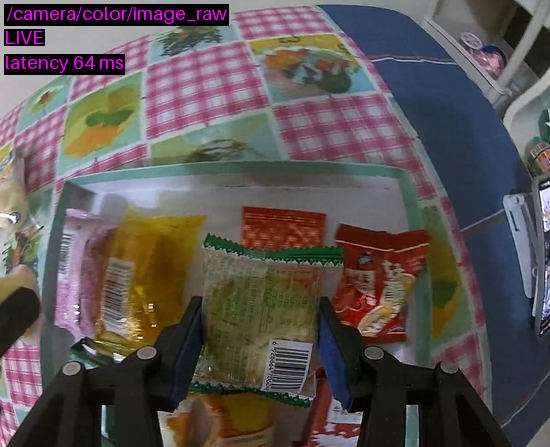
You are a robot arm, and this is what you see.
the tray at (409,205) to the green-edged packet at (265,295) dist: 136 millimetres
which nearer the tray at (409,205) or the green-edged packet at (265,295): the green-edged packet
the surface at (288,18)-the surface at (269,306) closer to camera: the surface at (269,306)
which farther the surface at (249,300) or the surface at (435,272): the surface at (435,272)
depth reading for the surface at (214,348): 100 millimetres
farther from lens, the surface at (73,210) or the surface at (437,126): the surface at (437,126)
